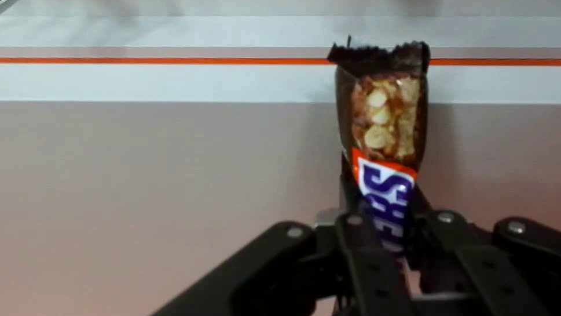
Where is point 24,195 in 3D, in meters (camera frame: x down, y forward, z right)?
(0.017, 0.198, -0.116)

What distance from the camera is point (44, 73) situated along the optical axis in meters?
0.172

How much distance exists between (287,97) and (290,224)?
5.4 centimetres

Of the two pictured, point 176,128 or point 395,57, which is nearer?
point 395,57

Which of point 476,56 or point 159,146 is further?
point 476,56

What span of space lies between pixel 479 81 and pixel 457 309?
0.335ft

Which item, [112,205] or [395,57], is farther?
[112,205]

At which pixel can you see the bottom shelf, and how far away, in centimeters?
[128,195], 19.4 centimeters

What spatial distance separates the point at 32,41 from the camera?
622 mm

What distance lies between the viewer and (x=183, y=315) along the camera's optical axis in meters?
0.091

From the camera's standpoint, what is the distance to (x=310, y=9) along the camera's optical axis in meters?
0.652

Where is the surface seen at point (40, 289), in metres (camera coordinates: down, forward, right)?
(0.077, 0.256, -0.141)

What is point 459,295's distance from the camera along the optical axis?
0.312 ft

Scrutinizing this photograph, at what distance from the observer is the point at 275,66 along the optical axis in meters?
0.170

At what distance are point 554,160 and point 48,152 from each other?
0.207 meters

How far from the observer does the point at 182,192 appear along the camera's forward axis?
0.191 meters

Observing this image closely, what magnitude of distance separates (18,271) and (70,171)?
99 mm

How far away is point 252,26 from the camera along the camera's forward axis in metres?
0.635
